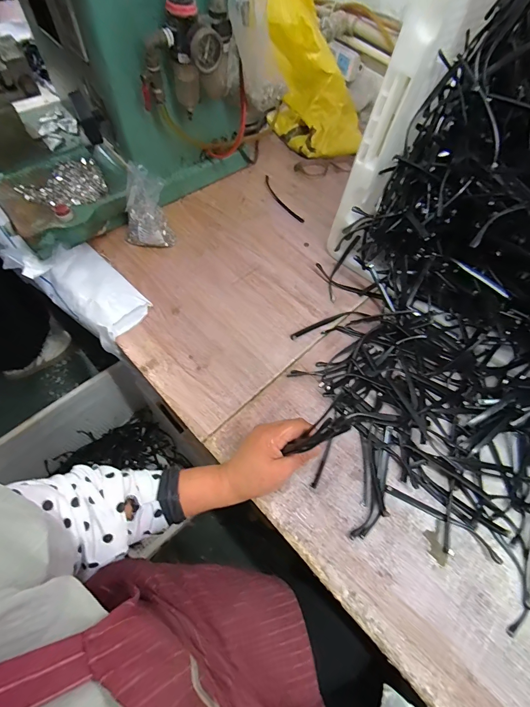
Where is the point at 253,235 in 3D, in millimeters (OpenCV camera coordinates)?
(-20, -206, 601)

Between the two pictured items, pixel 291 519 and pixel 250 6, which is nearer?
pixel 291 519

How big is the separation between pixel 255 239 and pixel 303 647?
1.910 ft

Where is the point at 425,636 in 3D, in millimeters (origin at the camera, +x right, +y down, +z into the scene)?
(167, 296, 360)

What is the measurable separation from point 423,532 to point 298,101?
2.580 ft

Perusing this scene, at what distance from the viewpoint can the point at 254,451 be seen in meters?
0.367

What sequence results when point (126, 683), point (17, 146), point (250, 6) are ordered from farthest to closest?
point (17, 146), point (250, 6), point (126, 683)

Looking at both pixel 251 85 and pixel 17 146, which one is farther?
pixel 17 146

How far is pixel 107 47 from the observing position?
0.427 metres

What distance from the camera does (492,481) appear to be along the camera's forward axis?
43.7 centimetres

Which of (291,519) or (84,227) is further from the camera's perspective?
(84,227)

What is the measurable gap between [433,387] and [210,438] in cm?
31.1

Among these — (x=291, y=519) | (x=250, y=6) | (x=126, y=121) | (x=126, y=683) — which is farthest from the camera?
(x=126, y=121)

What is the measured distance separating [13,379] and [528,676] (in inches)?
55.84

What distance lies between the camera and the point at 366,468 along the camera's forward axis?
1.421ft

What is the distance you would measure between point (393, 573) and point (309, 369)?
0.848ft

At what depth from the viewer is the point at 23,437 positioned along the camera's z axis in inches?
33.35

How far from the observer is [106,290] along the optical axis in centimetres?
51.7

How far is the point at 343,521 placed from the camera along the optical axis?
0.402m

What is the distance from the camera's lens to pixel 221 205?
2.093ft

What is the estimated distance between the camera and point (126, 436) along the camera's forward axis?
1119mm

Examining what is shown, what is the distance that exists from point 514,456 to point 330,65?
2.424ft

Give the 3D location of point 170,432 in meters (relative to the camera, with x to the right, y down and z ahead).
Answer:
(-0.318, 0.267, 1.162)
